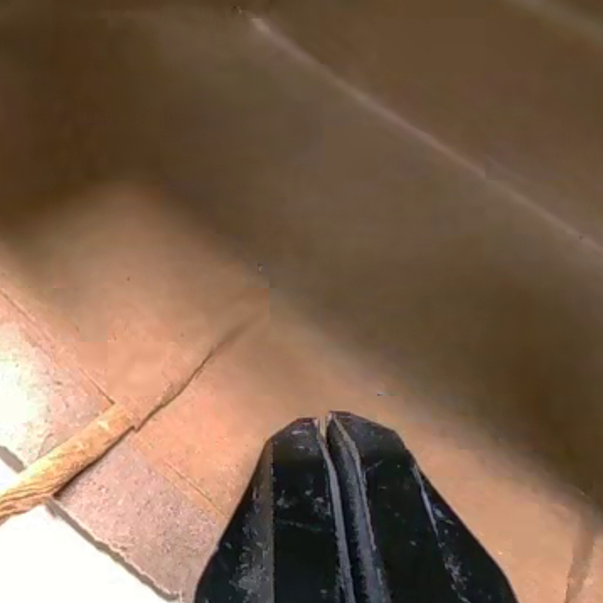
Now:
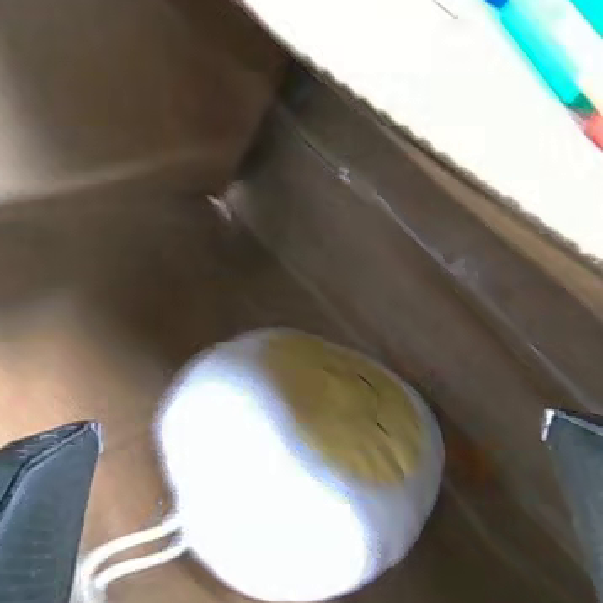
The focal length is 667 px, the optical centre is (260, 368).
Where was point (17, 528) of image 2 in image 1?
on the gripper
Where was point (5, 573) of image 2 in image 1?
on the gripper
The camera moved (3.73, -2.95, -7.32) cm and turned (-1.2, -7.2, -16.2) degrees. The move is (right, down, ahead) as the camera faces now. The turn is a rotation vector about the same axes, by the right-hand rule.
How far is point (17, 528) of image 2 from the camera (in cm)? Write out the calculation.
Same point in image 1: it moves with the camera, so can't triangulate
Depth by eye ≈ 7.2 cm
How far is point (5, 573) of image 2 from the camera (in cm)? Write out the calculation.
Same point in image 1: it moves with the camera, so can't triangulate
Depth by eye ≈ 6.8 cm
